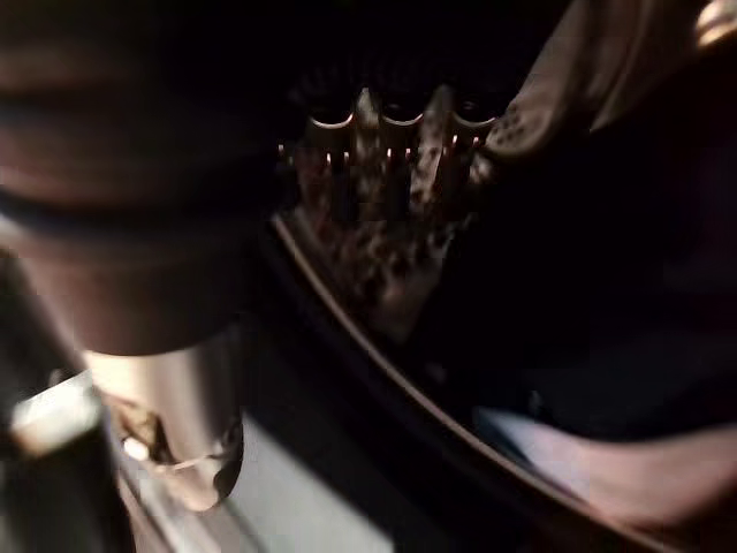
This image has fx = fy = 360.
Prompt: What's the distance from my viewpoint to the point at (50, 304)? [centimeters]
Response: 6.1 centimeters.

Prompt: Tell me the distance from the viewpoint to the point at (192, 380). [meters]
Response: 0.071 meters.

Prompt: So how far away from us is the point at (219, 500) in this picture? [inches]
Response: 3.6 inches.

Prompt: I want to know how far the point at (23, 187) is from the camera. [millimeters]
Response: 48 millimeters.

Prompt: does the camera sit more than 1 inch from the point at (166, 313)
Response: Yep.

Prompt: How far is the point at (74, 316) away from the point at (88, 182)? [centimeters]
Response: 2.5 centimeters.

